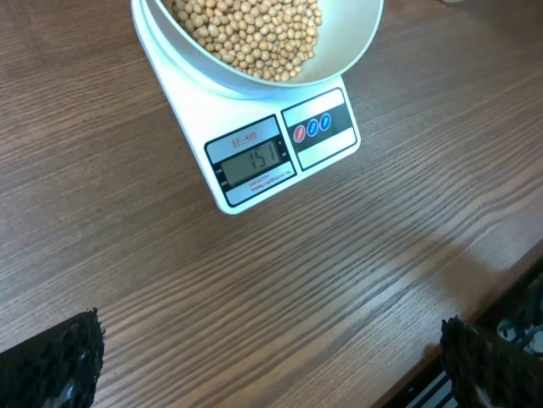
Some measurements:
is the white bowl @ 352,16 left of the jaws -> Nope.
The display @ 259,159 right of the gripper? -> Nope.
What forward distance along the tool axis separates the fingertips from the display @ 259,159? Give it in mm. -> Roughly 217 millimetres.
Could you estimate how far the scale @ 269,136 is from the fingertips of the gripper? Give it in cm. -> 22.8 centimetres, roughly.
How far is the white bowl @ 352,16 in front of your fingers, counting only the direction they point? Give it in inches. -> The white bowl @ 352,16 is 9.2 inches ahead.
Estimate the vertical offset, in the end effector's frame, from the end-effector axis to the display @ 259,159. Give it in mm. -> The gripper's vertical error to the display @ 259,159, expressed in its own frame, is 27 millimetres down.
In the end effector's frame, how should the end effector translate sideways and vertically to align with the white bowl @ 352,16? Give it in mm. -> Shift 52 millimetres to the right and 78 millimetres up.
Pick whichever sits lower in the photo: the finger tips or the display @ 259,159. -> The finger tips are lower in the photo.
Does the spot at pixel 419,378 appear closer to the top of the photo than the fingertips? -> Nope.
